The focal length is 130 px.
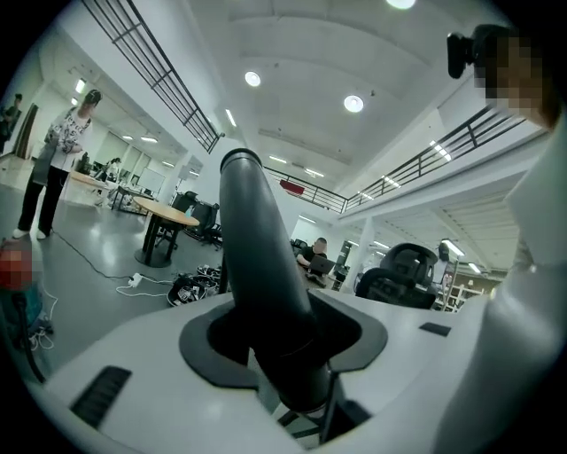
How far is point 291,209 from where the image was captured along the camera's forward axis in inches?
171.02

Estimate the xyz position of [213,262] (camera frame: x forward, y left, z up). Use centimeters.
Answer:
(253.4, 144.6, -80.3)

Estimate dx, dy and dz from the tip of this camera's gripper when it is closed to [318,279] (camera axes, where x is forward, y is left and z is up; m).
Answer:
(1.127, -0.338, -0.493)

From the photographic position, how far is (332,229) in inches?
260.92

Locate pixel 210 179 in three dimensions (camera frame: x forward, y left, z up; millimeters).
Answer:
(4127, 2473, 1517)

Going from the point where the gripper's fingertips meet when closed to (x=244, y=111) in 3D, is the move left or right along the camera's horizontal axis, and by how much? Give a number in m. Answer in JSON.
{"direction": "left", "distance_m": 1.860}

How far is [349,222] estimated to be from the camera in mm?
4586

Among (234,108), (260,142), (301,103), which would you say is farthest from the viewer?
(260,142)

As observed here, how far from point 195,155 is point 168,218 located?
391.8cm

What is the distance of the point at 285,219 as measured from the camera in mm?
4294

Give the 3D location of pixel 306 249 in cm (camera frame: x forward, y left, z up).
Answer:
(216.1, -37.6, -41.9)

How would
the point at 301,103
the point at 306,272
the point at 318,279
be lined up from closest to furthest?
the point at 318,279 → the point at 306,272 → the point at 301,103

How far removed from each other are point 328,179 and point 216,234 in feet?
25.860

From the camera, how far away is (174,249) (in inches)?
87.07

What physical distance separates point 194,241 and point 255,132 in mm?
6865

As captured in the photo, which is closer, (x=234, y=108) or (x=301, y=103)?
(x=301, y=103)

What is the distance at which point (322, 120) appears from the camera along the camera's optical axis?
4550 mm

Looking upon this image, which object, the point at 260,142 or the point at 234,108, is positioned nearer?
the point at 234,108

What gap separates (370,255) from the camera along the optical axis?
3070 millimetres

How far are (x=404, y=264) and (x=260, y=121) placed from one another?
25.731ft

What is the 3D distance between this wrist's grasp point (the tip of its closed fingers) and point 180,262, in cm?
255.5

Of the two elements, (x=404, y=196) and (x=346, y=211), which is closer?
(x=404, y=196)

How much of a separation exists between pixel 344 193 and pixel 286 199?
197.47 inches

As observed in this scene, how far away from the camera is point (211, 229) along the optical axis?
11.519ft

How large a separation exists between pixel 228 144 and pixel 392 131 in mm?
5759

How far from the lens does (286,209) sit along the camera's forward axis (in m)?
4.315

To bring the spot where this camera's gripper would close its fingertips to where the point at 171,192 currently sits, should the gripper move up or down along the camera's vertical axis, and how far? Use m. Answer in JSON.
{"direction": "up", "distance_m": 1.061}
